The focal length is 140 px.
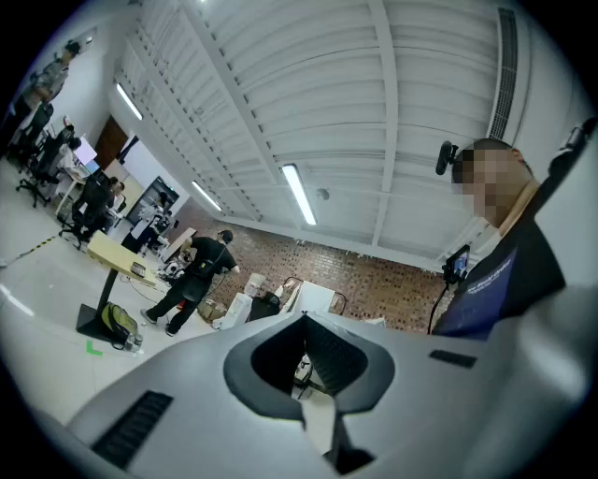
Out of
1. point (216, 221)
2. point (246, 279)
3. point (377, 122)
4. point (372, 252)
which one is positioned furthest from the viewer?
point (216, 221)

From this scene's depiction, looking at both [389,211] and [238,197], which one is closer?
[389,211]

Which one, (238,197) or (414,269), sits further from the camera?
(238,197)

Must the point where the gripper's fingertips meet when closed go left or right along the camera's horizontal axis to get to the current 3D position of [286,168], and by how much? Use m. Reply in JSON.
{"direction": "left", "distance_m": 0.181}

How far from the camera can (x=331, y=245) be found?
267.9 centimetres

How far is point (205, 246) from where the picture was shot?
1.410 meters

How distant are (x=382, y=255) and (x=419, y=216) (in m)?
0.896

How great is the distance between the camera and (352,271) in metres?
2.277

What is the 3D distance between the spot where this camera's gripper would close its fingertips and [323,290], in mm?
1903

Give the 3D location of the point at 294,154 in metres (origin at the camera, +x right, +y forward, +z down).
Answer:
(-0.090, 1.762, -1.181)

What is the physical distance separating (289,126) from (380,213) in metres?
1.624

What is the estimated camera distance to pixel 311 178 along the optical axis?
2.013m

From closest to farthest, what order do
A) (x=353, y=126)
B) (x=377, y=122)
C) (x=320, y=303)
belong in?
1. (x=377, y=122)
2. (x=353, y=126)
3. (x=320, y=303)

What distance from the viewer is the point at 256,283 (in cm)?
251.7

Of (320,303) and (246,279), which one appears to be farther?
(246,279)

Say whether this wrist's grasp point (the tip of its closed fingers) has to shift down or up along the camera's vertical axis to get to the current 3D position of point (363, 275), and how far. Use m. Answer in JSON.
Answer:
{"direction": "down", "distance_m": 0.516}

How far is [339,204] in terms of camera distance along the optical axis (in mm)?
2221

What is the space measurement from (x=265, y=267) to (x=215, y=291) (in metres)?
1.436

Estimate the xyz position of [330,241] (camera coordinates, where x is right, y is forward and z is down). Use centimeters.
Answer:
(56.6, 273.0, 1.8)

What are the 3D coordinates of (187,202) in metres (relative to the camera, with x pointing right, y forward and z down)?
(-6.807, 6.957, -2.296)

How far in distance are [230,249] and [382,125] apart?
3.906m

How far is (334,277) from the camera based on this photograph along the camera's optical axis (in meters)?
2.329

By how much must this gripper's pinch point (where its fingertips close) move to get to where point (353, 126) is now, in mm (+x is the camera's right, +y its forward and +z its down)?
(524, 1052, -1218)

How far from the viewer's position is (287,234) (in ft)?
10.406

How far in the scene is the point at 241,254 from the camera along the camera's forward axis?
10.864ft

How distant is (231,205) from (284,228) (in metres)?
2.065

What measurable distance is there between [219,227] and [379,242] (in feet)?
14.984
